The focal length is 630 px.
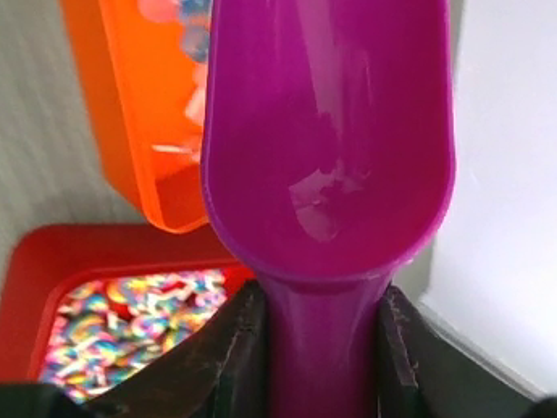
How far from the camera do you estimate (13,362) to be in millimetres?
375

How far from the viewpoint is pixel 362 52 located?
0.399ft

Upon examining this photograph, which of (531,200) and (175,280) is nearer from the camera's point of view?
(175,280)

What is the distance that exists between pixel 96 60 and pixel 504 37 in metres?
0.377

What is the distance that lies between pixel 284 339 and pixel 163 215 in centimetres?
27.1

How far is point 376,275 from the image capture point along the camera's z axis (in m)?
0.117

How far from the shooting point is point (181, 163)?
0.425 m

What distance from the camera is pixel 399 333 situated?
104 mm

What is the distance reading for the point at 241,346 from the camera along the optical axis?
0.326 feet

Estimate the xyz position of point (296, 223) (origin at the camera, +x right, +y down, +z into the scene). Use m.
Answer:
(0.004, 0.003, 0.120)

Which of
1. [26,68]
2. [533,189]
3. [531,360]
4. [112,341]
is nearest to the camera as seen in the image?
[26,68]

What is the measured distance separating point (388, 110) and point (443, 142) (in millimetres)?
12

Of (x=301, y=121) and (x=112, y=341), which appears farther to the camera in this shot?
(x=112, y=341)

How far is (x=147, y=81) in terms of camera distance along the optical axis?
0.383 metres

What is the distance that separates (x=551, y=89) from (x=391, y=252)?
1.597 feet

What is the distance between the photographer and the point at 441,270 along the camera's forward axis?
2.556 ft

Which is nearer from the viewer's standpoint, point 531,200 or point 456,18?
point 456,18

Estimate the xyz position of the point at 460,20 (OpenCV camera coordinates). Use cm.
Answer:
(16.9, -17.5, 57.1)

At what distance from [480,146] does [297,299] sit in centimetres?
55.5

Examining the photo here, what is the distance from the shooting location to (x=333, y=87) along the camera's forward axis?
12.2 cm

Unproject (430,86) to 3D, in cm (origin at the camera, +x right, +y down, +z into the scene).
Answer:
(3.0, -2.4, 12.1)

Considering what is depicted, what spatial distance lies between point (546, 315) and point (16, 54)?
22.80 inches

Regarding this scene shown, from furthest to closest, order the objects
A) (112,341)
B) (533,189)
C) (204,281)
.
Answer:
(533,189), (204,281), (112,341)
